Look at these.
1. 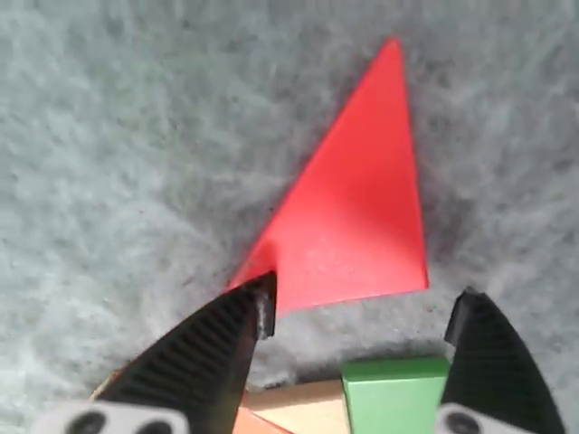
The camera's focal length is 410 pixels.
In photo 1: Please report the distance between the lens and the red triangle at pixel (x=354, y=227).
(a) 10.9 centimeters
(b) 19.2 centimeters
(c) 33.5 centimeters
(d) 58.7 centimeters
a

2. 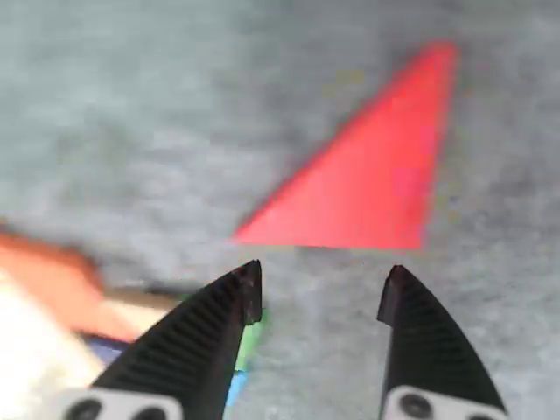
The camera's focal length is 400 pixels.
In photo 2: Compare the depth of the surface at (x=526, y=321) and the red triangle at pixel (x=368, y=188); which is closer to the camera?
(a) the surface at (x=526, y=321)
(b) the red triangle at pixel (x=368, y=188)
b

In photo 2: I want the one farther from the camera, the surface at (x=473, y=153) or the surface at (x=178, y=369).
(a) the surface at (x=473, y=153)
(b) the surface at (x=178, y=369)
a

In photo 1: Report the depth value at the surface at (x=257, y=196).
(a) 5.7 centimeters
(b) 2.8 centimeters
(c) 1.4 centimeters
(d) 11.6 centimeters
d

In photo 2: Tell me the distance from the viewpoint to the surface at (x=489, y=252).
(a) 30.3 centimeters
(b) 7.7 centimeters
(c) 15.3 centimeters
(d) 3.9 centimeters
c

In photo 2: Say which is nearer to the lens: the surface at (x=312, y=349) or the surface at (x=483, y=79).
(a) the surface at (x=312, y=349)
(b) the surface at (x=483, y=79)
b

